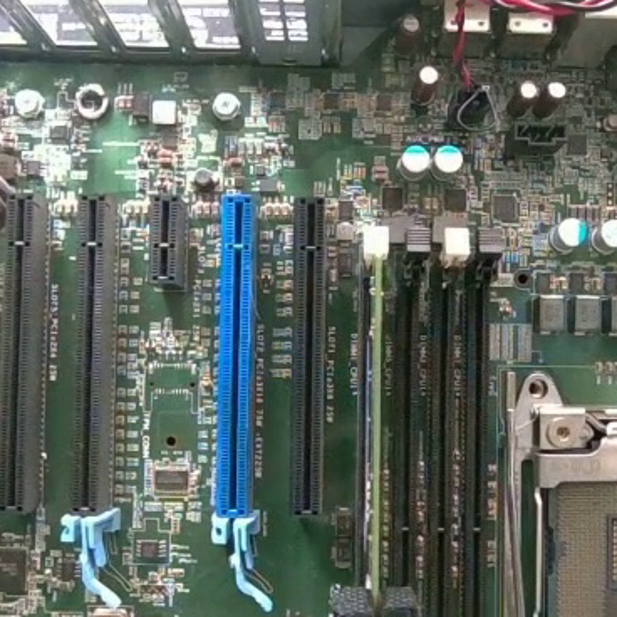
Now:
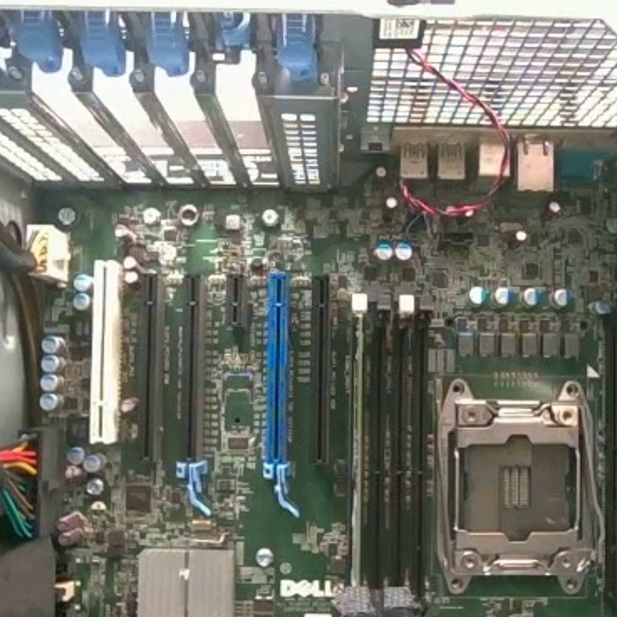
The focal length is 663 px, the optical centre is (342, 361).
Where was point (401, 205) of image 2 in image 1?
[443, 83]
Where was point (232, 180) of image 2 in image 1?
[163, 42]
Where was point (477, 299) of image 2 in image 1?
[570, 239]
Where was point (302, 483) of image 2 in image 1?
[279, 547]
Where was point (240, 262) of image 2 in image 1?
[177, 179]
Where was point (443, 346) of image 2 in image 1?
[512, 318]
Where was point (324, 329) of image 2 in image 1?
[315, 289]
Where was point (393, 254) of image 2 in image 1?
[431, 162]
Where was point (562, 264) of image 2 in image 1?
out of view
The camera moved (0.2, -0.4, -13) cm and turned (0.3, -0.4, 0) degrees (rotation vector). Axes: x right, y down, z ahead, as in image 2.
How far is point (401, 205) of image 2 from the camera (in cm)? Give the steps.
In image 1: (443, 83)
Lens distortion: small
Corrected for the turn = (443, 83) rotated by (-0.3, 0.4, 0) degrees = (448, 87)
Parallax in y = 87 - 205 = -118 px
Pixels from centre = 87 - 361 = -274 px
Depth = (focal length · move down - pixels from centre · move ahead) / parallax = (663 · (-0.4) - (-274) · (-13)) / (-118) = (-265.2 - 3562) / (-118) = -3827.2 / (-118) = 32.4 cm
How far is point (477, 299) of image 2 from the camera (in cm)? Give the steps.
In image 1: (570, 239)
Lens distortion: small
Corrected for the turn = (570, 239) rotated by (-0.3, 0.4, 0) degrees = (575, 242)
Parallax in x = 575 - 477 = 98 px
Pixels from centre = 575 - 342 = 233 px
Depth = (focal length · move right - pixels from centre · move ahead) / parallax = (663 · 0.2 - 233 · (-13)) / 98 = (132.6 - (-3029)) / 98 = 3161.6 / 98 = 32.3 cm
